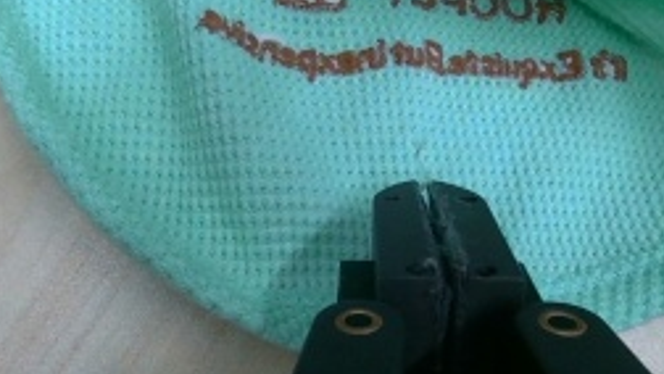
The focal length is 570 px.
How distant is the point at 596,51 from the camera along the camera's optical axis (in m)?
0.12

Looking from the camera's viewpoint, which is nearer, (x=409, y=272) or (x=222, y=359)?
(x=409, y=272)

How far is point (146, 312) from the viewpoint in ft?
0.35

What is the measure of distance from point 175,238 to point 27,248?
35 millimetres

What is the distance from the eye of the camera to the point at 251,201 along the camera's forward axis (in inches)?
3.82

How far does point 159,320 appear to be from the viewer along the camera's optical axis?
0.353ft

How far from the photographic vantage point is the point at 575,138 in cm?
10.7

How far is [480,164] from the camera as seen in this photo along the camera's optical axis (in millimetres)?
103

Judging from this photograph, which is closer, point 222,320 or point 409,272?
point 409,272

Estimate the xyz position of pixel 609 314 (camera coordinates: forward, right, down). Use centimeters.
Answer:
(9.3, 4.7, 2.2)

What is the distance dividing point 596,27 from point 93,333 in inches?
4.62

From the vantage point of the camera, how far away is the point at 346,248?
96 mm

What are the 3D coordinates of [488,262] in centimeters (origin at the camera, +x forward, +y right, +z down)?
(7.6, 2.1, 1.0)

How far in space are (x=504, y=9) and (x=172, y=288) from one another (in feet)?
0.28

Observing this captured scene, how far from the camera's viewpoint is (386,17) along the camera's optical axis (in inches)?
4.48
